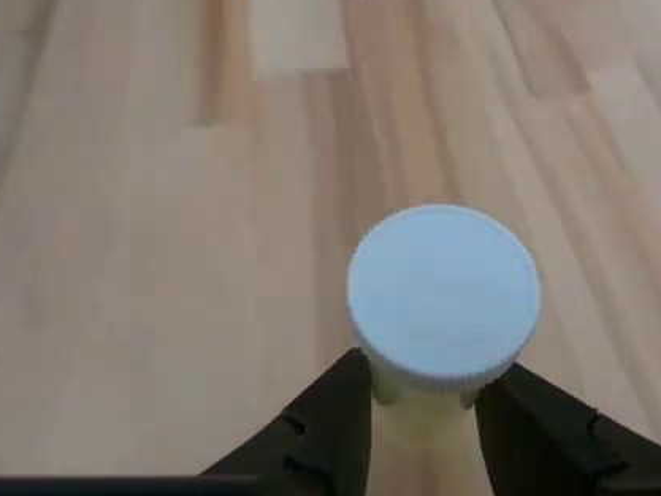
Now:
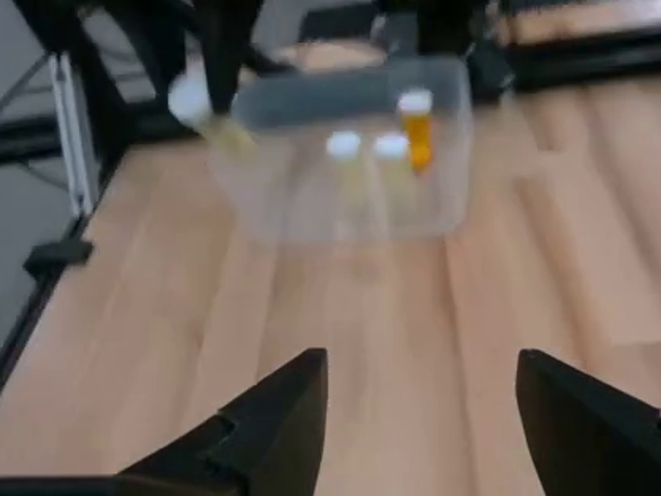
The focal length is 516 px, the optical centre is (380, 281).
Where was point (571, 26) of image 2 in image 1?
out of view
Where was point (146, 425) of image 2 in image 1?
out of view
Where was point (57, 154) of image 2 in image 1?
out of view
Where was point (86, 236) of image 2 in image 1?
out of view
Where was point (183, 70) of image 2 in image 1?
out of view
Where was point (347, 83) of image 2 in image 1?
out of view
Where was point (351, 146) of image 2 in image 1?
out of view
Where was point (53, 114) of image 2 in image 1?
out of view
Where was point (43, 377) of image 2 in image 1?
out of view
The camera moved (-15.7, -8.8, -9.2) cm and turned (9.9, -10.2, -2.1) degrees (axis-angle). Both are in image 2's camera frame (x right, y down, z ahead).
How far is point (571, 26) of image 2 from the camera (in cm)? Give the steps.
In image 1: out of view, so can't triangulate
Estimated depth ≈ 58.6 cm
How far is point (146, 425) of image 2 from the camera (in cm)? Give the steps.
In image 1: out of view, so can't triangulate
Estimated depth ≈ 33.5 cm
